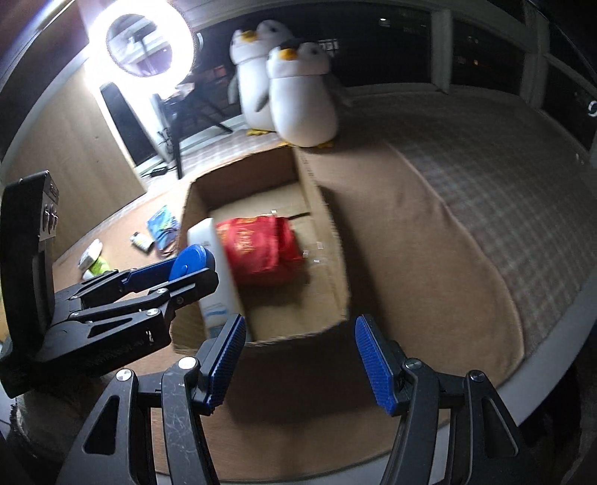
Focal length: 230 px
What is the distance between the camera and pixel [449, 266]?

9 inches

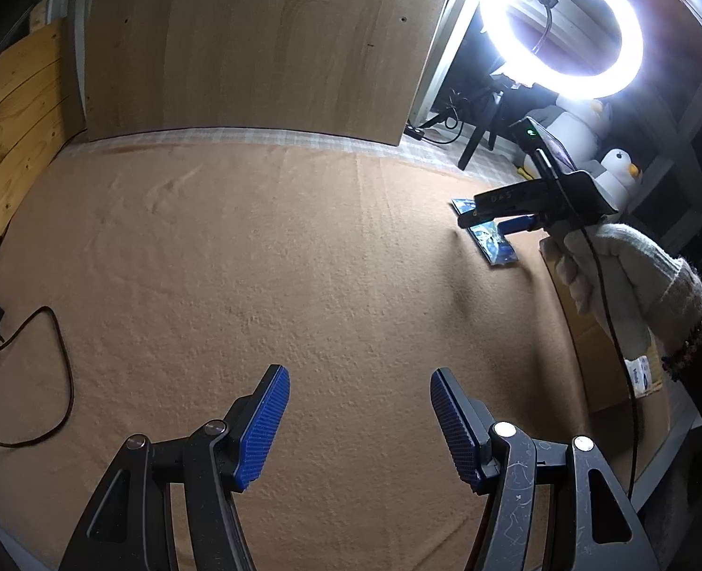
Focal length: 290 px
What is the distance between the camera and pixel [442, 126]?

20 inches

